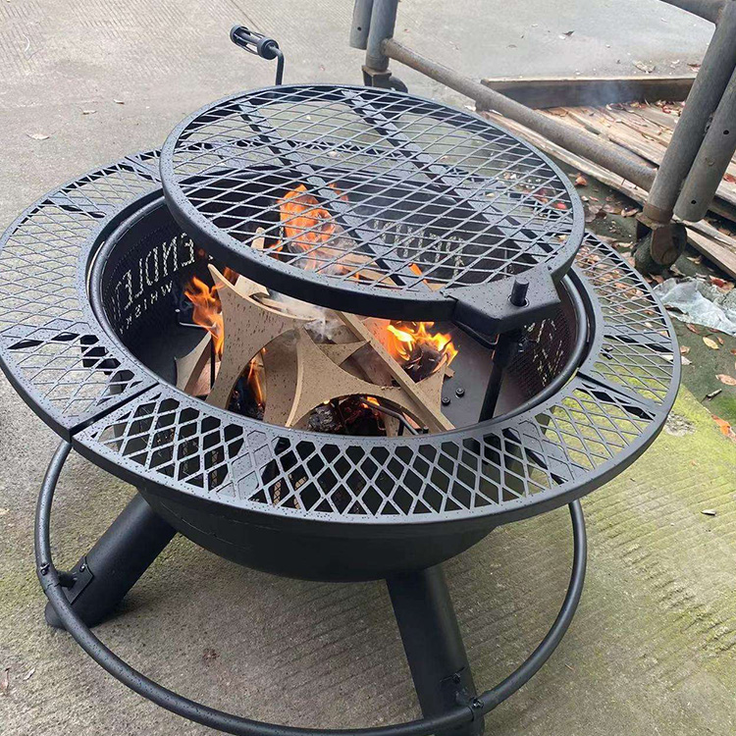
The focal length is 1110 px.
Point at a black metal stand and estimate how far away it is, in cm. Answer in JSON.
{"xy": [114, 563], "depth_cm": 150.8}
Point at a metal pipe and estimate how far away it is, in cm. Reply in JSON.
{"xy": [530, 118], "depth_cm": 261.2}
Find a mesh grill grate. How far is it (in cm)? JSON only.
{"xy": [368, 192], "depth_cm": 142.3}
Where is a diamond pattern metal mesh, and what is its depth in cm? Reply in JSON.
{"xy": [420, 462], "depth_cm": 130.7}
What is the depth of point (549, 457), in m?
1.216
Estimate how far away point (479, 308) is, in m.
1.158
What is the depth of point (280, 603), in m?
1.607
